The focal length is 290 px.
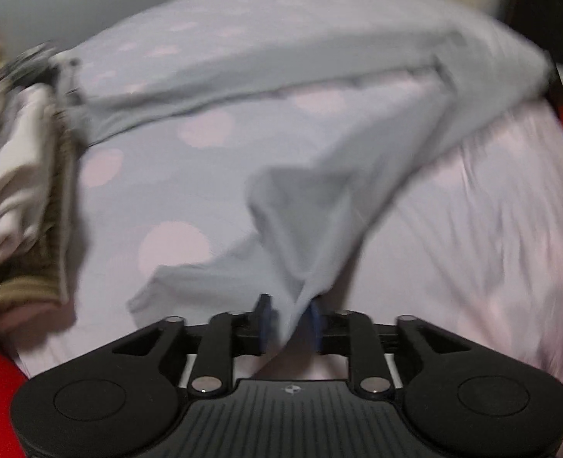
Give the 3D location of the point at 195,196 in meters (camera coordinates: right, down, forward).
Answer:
(-0.085, -0.032, 0.269)

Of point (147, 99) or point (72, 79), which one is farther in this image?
point (72, 79)

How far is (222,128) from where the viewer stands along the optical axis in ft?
1.054

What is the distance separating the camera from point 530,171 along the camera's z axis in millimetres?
260

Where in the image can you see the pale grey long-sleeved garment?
[329, 191]

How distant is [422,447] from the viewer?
3.7cm

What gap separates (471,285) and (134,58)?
2.316ft

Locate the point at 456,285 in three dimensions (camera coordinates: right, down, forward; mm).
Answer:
(143, 47, 200)

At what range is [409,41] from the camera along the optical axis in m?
0.442

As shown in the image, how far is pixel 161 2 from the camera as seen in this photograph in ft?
3.729

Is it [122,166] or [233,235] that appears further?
[122,166]

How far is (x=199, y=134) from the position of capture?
319 mm

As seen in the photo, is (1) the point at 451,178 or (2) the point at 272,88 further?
(2) the point at 272,88

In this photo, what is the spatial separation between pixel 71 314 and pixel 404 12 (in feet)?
3.074

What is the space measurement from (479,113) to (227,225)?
1.204ft

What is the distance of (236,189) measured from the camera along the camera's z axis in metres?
0.269

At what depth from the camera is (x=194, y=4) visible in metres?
0.725

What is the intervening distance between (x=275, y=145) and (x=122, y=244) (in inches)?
7.39
